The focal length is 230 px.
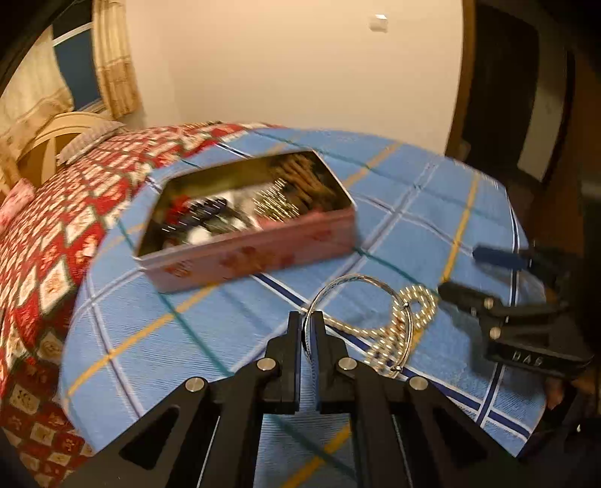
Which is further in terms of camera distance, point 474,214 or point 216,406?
point 474,214

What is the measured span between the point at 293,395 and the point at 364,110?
4.474ft

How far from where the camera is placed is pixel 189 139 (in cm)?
45.5

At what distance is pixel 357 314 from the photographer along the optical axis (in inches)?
6.59

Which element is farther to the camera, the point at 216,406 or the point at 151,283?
the point at 151,283

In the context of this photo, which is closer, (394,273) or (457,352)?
(457,352)

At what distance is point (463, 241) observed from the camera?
0.21 meters

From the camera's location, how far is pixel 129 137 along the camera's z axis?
2.714ft

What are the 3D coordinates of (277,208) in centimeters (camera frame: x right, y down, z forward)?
(-2.6, -5.1, 23.1)

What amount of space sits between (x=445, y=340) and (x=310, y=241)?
134mm

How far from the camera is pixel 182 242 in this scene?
0.699 ft

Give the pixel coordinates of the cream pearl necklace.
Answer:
(406, 319)

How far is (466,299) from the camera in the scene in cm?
12.9

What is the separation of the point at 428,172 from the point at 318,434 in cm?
35.7

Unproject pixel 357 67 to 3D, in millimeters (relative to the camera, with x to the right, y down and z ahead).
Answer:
(288, -1015, 888)

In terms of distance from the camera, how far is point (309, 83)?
1.08 meters

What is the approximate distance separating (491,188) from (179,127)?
36.67 inches

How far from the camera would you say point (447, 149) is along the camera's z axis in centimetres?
96.4
